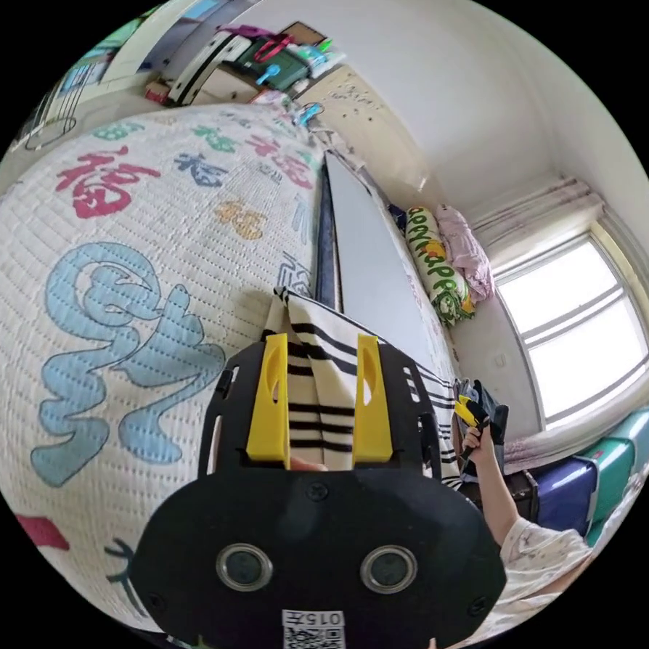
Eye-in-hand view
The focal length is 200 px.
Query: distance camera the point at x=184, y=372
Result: around 15.7 centimetres
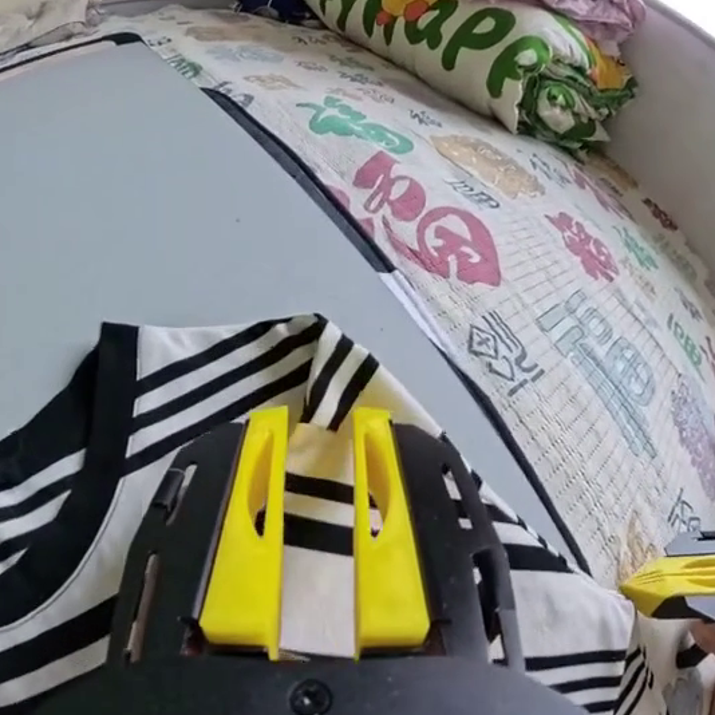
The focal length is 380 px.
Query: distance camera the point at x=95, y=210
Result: around 29.9 centimetres
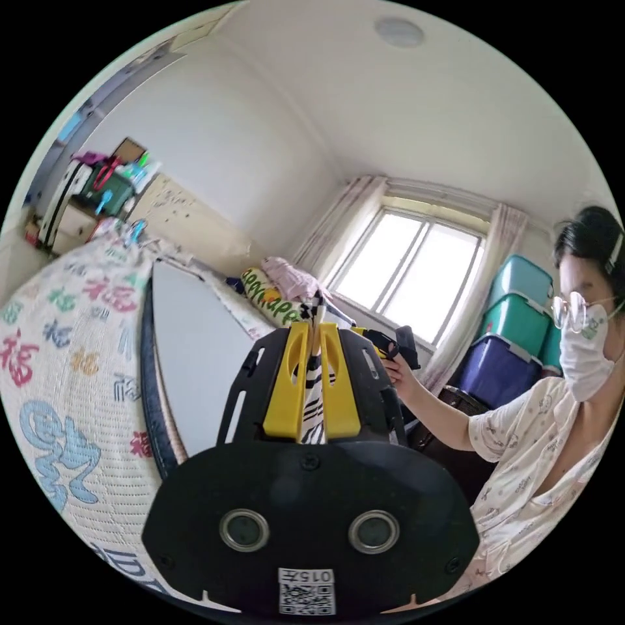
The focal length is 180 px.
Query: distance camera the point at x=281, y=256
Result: around 314.9 centimetres
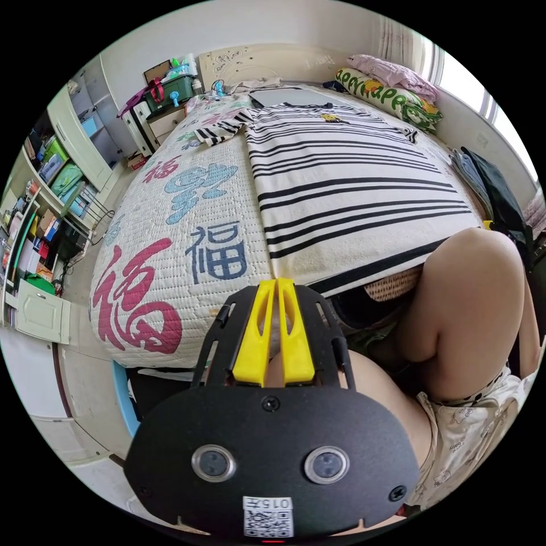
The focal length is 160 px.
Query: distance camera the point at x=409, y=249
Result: around 21.9 centimetres
